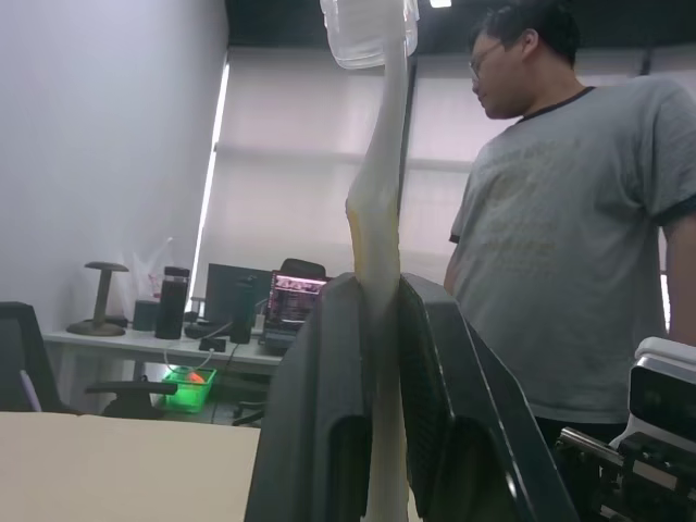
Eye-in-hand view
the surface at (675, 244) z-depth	26.9 in
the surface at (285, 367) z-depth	2.7 in
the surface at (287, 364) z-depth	2.6 in
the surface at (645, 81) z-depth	30.1 in
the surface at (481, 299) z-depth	35.5 in
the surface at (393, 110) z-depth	3.9 in
